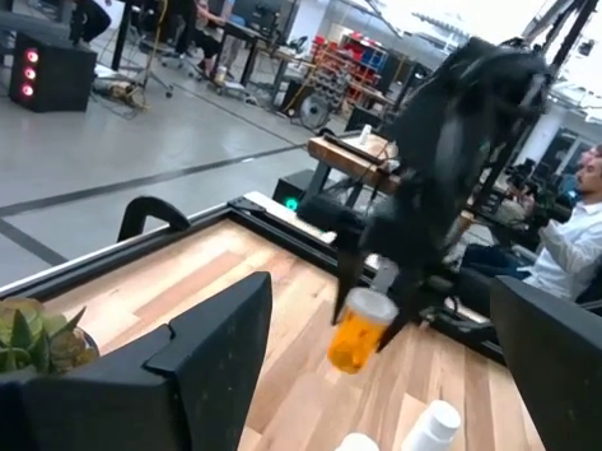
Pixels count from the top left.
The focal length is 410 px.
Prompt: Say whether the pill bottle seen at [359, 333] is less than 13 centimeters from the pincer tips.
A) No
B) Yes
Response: A) No

